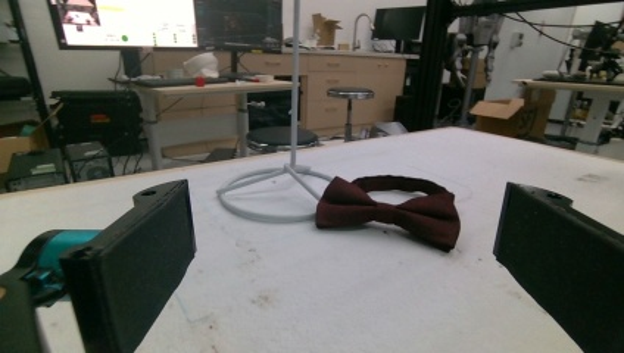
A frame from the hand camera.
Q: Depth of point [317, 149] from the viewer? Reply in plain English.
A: Looking through the camera, point [317, 149] is about 519 mm away.
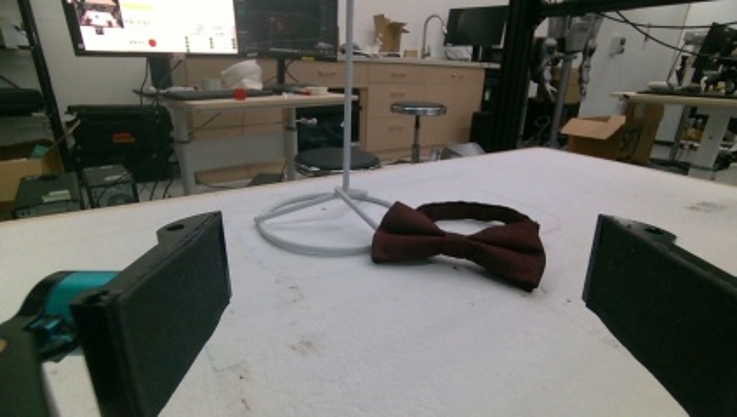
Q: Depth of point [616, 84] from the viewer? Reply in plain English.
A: Looking through the camera, point [616, 84] is about 3756 mm away.
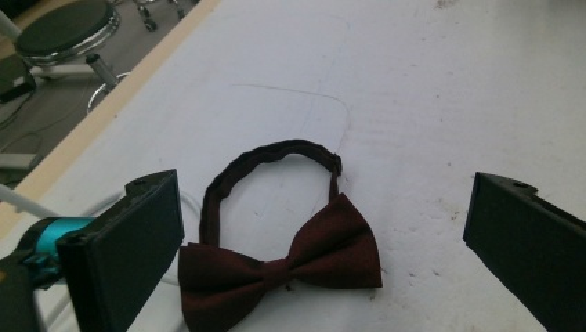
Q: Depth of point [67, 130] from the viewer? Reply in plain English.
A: Looking through the camera, point [67, 130] is about 1452 mm away.
